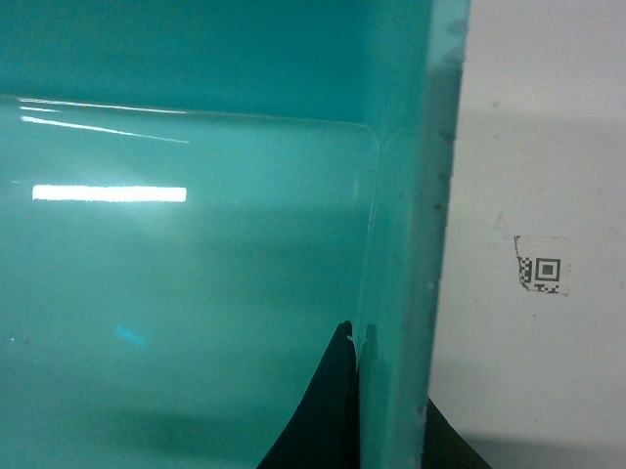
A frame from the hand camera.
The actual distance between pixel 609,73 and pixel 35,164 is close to 210 mm.
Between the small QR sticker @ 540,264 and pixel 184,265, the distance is 126 mm.
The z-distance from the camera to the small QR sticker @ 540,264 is 137 mm.
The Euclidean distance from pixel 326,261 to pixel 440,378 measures 57 mm.
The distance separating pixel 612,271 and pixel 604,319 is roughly 17 mm.
